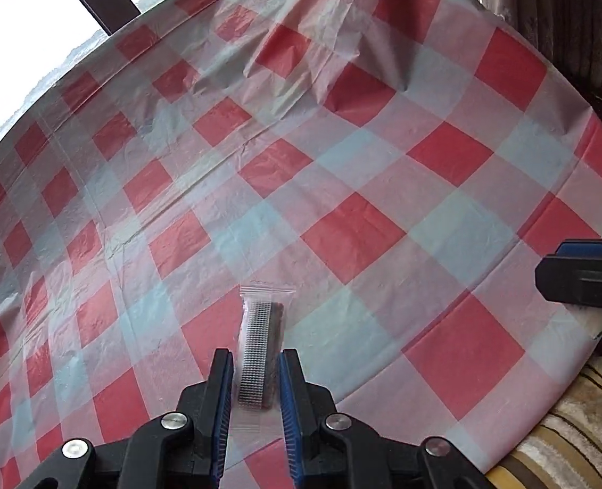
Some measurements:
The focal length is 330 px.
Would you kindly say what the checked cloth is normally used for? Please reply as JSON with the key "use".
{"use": "covering and protecting a table"}
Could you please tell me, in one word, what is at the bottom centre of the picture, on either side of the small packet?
Gripper
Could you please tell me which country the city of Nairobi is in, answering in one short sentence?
Nairobi is in Kenya.
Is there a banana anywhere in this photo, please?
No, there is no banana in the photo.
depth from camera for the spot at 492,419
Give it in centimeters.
roughly 13.7 cm
